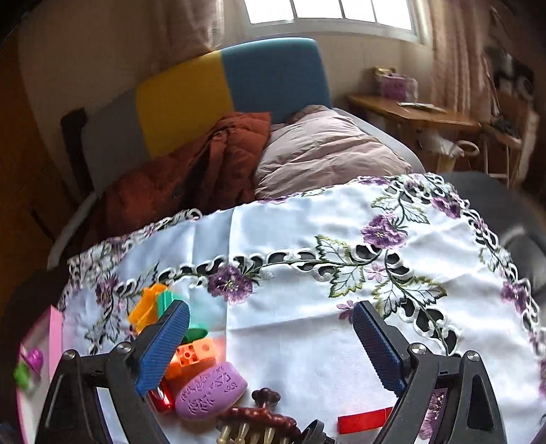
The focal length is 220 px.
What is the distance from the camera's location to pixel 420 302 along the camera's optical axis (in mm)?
184

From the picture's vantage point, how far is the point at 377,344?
0.08 meters

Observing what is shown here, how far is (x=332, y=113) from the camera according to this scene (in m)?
0.63

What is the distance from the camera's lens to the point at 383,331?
79mm

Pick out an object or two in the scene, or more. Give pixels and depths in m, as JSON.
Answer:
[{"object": "wooden desk", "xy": [410, 115], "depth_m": 0.609}, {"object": "pillow", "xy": [326, 147], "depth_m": 0.466}, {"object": "blocks", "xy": [193, 351], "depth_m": 0.170}]

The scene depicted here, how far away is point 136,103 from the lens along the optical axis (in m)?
0.67

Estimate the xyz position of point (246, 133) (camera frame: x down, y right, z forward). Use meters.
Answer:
(-0.238, -0.071, 0.552)

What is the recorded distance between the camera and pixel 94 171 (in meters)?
0.75

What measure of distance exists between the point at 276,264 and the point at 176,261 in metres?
0.15

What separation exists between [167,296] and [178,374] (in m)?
0.09

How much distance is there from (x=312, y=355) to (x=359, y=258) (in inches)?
5.00

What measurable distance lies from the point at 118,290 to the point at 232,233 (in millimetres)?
209

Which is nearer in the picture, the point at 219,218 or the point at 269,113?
the point at 219,218

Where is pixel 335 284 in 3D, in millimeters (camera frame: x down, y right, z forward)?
(68, 70, 228)

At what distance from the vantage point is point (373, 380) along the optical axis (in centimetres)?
14.1

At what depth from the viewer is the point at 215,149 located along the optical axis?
1.710ft

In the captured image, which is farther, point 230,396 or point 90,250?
point 90,250

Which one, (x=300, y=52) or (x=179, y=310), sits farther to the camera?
(x=300, y=52)
